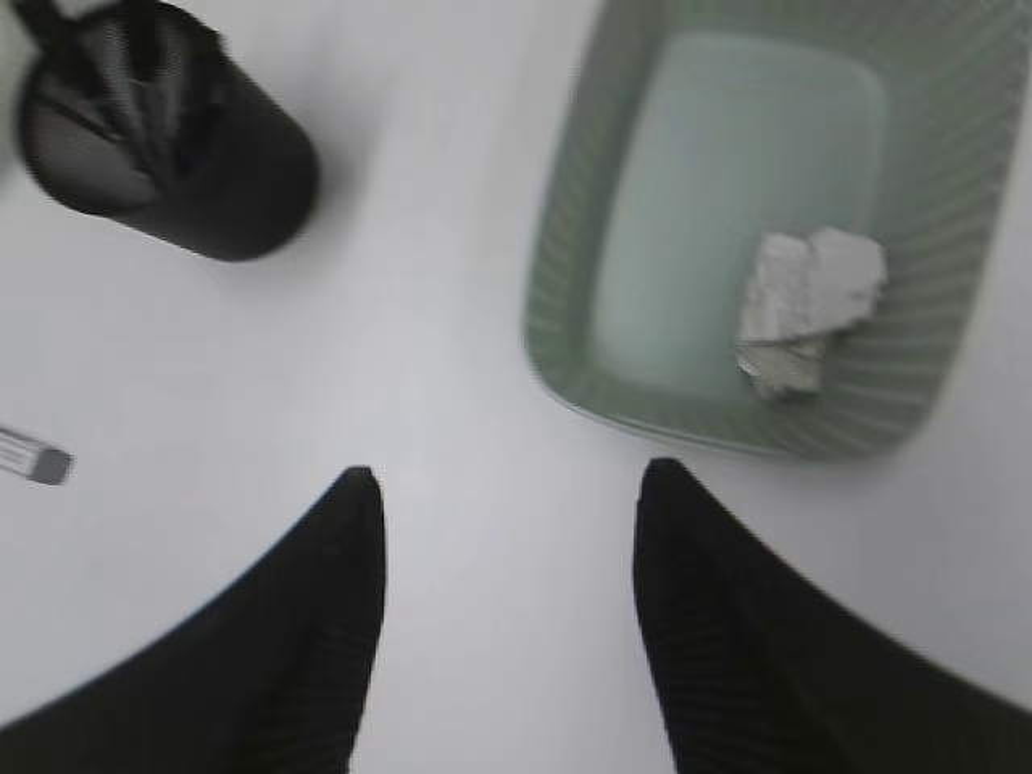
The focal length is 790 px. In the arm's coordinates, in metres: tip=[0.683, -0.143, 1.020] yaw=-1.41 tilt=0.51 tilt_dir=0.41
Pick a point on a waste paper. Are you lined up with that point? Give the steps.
Waste paper: at (807, 308)
Spot straight below the gripper: (573, 449)
Error right in the image ~ 0.092 m
Error up in the image ~ 0.057 m
Image right, in the arm's axes = (cos(yaw), sin(yaw)) = (cos(-1.41), sin(-1.41)) = (0.160, -0.987)
Image up, in the arm's axes = (-sin(yaw), cos(yaw)) = (0.987, 0.160)
Move = error right * image right + error up * image up = 0.092 * (0.160, -0.987) + 0.057 * (0.987, 0.160) = (0.071, -0.082) m
Target = tip + move = (0.683, -0.143) + (0.071, -0.082) = (0.754, -0.225) m
Length of the move = sqrt(0.071**2 + (-0.082)**2) = 0.108 m
Lined up (within 0.02 m)? 0.108 >= 0.02, so no
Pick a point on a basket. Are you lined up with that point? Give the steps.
Basket: at (557, 308)
Spot straight below the gripper: (573, 449)
Error right in the image ~ -0.006 m
Error up in the image ~ 0.062 m
Image right, in the arm's axes = (cos(yaw), sin(yaw)) = (cos(-1.41), sin(-1.41)) = (0.160, -0.987)
Image up, in the arm's axes = (-sin(yaw), cos(yaw)) = (0.987, 0.160)
Move = error right * image right + error up * image up = -0.006 * (0.160, -0.987) + 0.062 * (0.987, 0.160) = (0.060, 0.016) m
Target = tip + move = (0.683, -0.143) + (0.060, 0.016) = (0.743, -0.127) m
Length of the move = sqrt(0.060**2 + 0.016**2) = 0.062 m
Lined up (within 0.02 m)? 0.062 >= 0.02, so no
